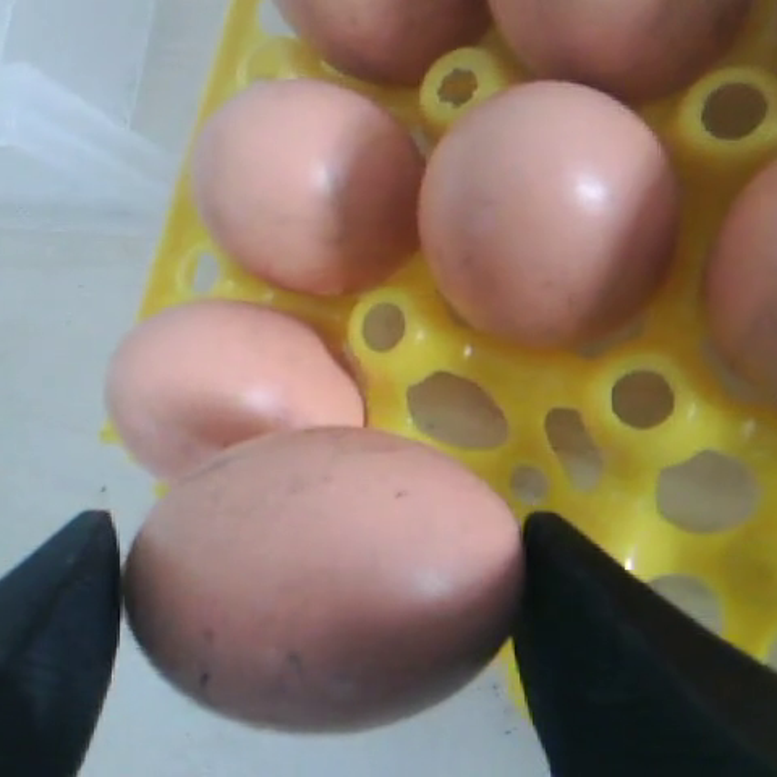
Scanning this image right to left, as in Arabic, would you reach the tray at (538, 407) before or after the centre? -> before
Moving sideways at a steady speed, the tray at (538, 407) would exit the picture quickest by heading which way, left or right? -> right
